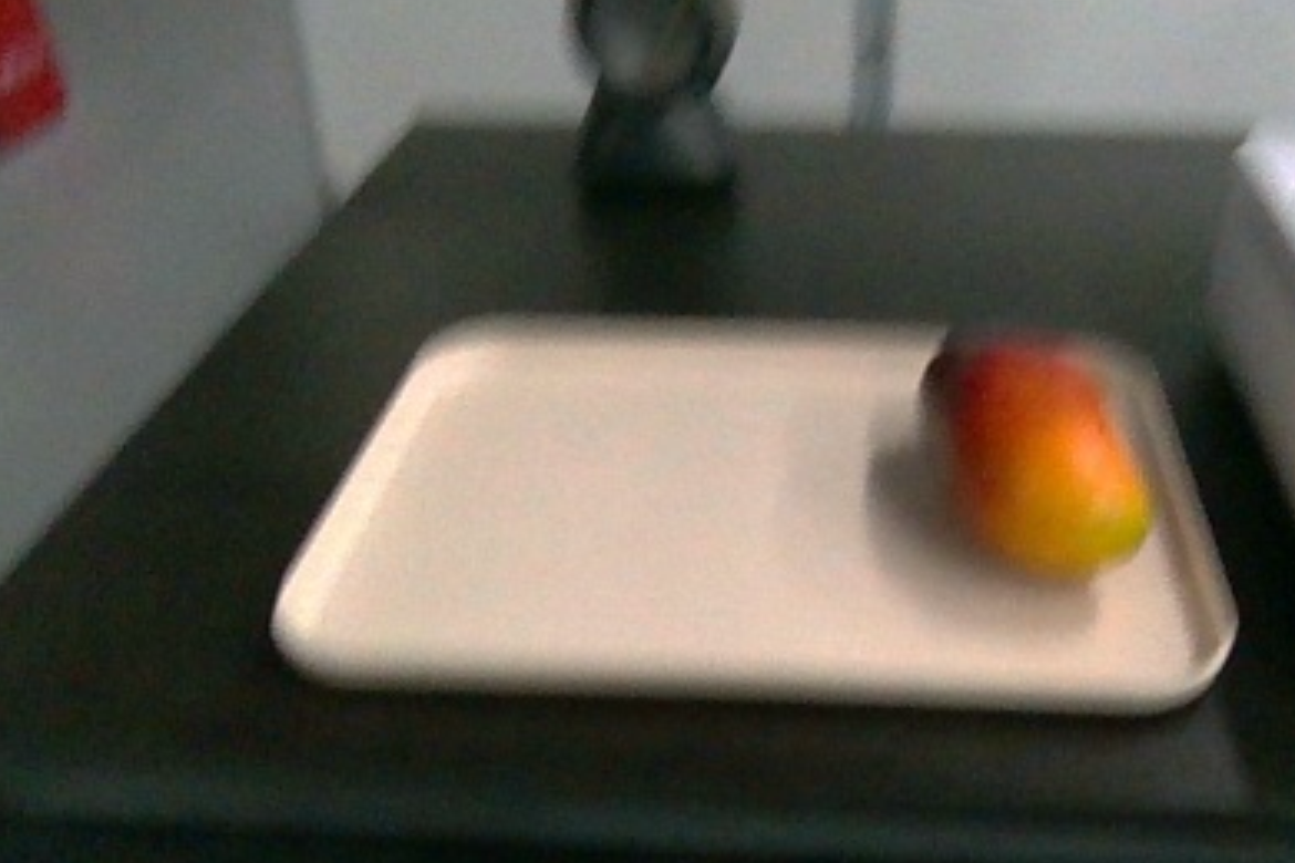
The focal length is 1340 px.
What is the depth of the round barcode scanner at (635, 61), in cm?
72.2
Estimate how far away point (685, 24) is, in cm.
70.7
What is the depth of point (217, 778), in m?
0.396
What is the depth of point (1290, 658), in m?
0.425
